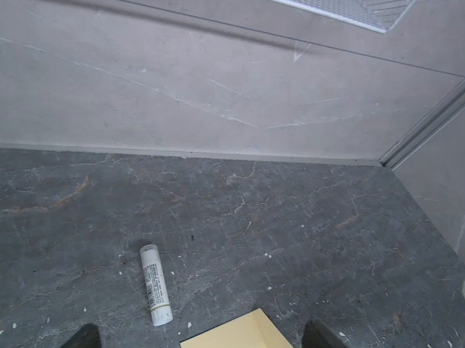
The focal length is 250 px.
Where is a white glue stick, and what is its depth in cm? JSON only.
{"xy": [155, 285], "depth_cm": 31.9}
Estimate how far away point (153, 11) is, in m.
0.333
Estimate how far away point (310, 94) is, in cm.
48.8
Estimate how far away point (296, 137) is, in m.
0.570
